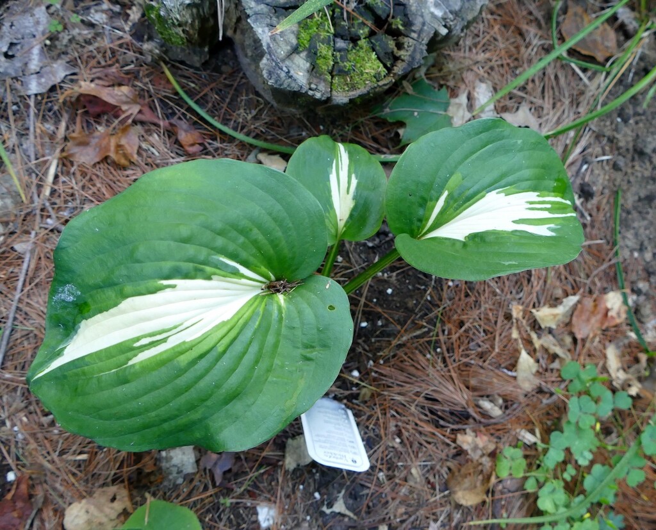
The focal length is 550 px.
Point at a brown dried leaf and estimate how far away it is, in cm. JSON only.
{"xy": [115, 102], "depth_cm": 45.6}
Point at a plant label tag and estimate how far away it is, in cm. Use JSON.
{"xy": [334, 436], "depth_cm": 44.5}
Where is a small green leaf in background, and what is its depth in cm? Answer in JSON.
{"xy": [342, 186], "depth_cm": 42.9}
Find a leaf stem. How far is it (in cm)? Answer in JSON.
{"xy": [372, 271], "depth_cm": 43.9}
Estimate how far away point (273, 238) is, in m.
0.361
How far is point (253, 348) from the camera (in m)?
0.350
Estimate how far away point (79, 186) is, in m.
0.456
